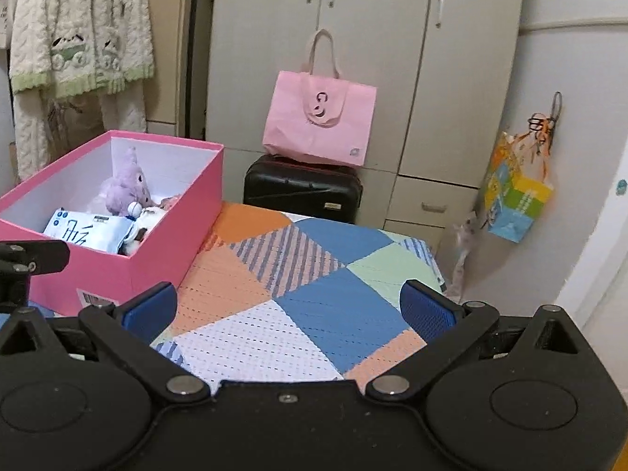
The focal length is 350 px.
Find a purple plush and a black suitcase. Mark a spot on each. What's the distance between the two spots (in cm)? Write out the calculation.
Purple plush: pixel (125, 188), depth ≈ 40.9 cm
Black suitcase: pixel (279, 184), depth ≈ 103.4 cm
Gap in the image plane ≈ 18.5 cm
Depth gap = 103.4 − 40.9 = 62.5 cm
Distance = √(gap in the image plane² + depth gap²) = √(18.5² + 62.5²) = 65.2 cm
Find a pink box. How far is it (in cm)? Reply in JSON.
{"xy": [177, 167], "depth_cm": 52.2}
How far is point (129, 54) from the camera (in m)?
1.059
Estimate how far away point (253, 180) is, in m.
1.046
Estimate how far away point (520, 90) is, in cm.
94.9
